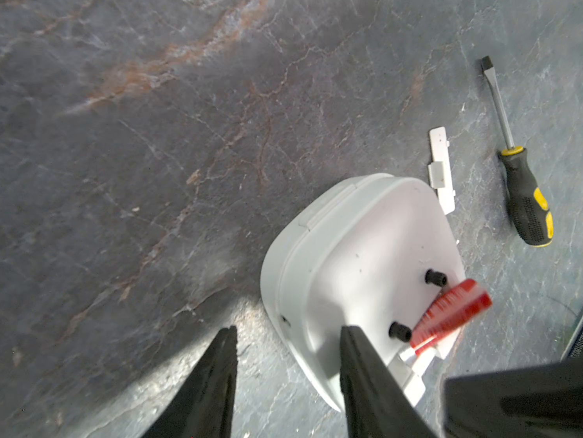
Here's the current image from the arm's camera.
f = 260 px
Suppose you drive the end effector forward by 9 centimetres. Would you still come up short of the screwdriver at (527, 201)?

Yes

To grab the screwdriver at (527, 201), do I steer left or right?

To bring the tool in line with the screwdriver at (527, 201), nudge it right.

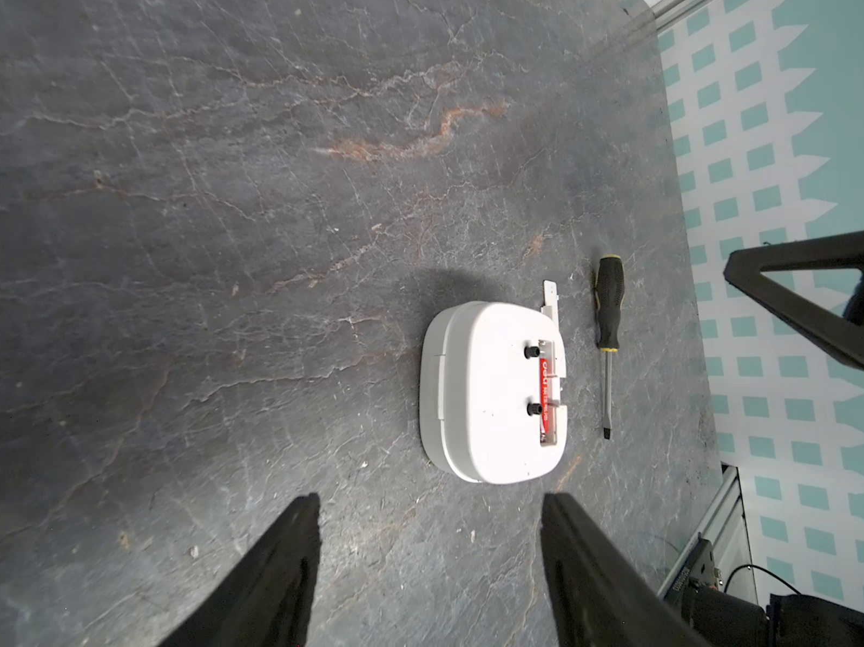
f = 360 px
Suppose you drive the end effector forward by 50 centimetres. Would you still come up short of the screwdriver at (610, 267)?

No

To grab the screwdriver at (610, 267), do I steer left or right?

To bring the tool in line with the screwdriver at (610, 267), nudge it right.

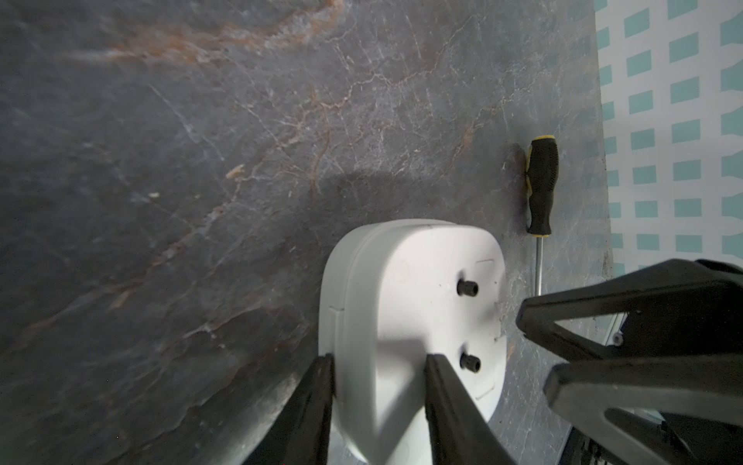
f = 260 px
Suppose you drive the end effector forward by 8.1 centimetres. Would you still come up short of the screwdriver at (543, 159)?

Yes

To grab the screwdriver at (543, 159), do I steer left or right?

To bring the tool in line with the screwdriver at (543, 159), nudge it right.

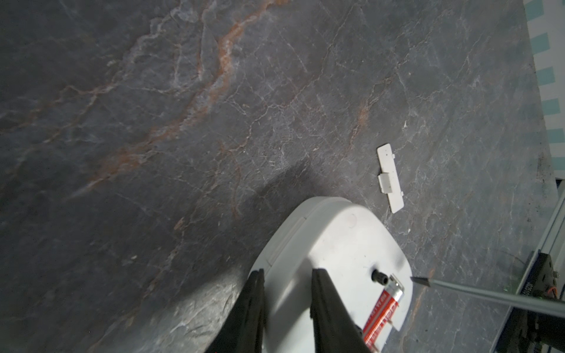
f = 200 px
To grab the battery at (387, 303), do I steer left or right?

To bring the tool in line with the battery at (387, 303), nudge it right.

